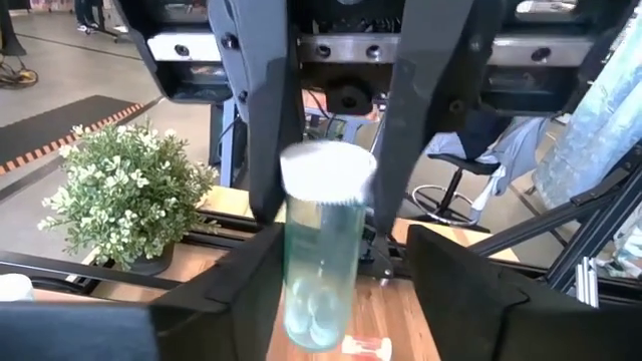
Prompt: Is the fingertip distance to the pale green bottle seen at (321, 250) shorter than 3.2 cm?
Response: yes

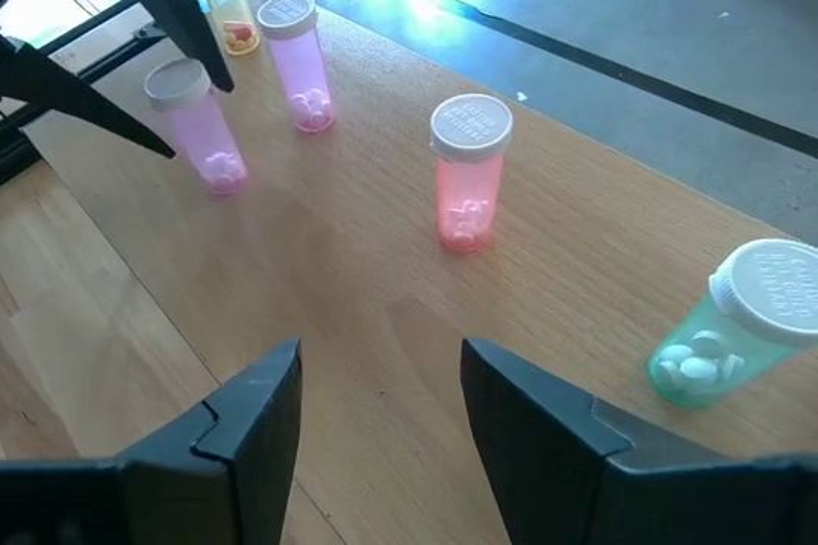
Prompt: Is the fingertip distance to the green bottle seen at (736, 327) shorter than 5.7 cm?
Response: no

